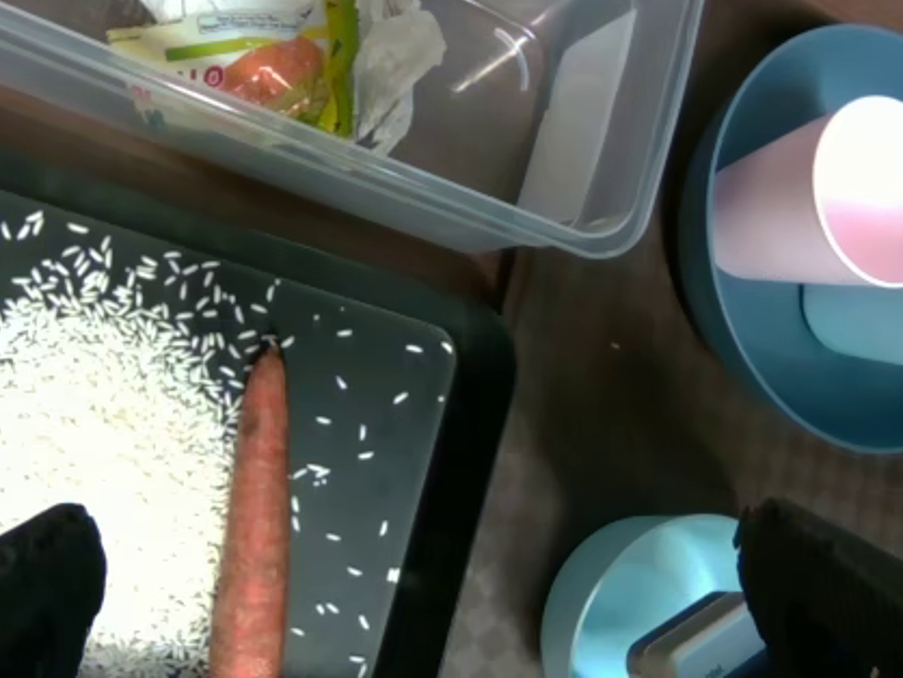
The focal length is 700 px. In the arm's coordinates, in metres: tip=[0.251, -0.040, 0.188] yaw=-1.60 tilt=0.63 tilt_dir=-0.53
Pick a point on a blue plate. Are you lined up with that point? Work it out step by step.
Blue plate: pixel (878, 407)
Going straight down, the gripper lands at: (254, 416)
Error right in the image ≈ 0.300 m
Error up in the image ≈ 0.001 m
Image right, in the arm's axes = (cos(yaw), sin(yaw)) = (cos(-1.60), sin(-1.60)) = (-0.029, -1.000)
Image up, in the arm's axes = (-sin(yaw), cos(yaw)) = (1.000, -0.029)
Move = error right * image right + error up * image up = 0.300 * (-0.029, -1.000) + 0.001 * (1.000, -0.029) = (-0.008, -0.300) m
New position = tip + move = (0.251, -0.040) + (-0.008, -0.300) = (0.243, -0.340) m
Distance to move = sqrt((-0.008)^2 + (-0.300)^2) = 0.300 m
Lined up (within 0.02 m)? 0.300 >= 0.02, so no
